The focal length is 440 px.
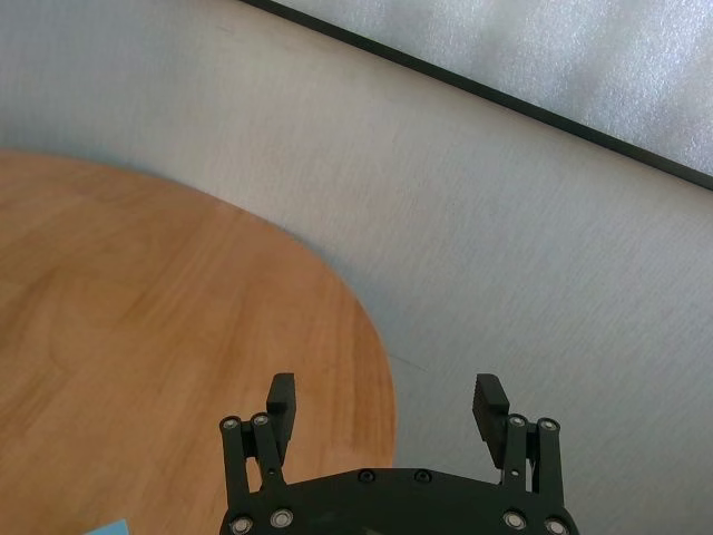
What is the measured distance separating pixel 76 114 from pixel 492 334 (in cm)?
64.1

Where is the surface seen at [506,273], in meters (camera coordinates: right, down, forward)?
(0.183, 0.004, 0.537)

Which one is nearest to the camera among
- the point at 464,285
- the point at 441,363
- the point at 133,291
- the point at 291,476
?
the point at 291,476

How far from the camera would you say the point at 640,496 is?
24.68 inches

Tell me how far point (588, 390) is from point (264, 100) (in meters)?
0.554

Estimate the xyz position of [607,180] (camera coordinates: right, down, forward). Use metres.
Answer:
(0.269, -0.096, 0.467)

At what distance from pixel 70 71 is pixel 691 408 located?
91.5cm

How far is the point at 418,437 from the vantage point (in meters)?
0.673

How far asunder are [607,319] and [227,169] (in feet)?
1.682

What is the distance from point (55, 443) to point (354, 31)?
1.441ft

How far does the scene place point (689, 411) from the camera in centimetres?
55.3

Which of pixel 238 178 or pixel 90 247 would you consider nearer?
pixel 90 247

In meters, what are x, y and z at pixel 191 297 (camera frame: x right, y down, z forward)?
(-0.150, 0.025, 0.399)

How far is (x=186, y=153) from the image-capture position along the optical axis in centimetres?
58.2

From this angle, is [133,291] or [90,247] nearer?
[133,291]

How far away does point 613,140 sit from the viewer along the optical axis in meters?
0.443

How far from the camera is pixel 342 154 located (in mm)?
530

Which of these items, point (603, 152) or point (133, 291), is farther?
point (603, 152)

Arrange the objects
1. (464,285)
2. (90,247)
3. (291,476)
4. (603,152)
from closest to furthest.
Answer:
1. (291,476)
2. (90,247)
3. (603,152)
4. (464,285)

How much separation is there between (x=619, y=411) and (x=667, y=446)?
0.083 meters

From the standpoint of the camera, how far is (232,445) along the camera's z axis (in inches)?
5.08

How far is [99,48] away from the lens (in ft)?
1.819

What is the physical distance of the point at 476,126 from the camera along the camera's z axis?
0.480m
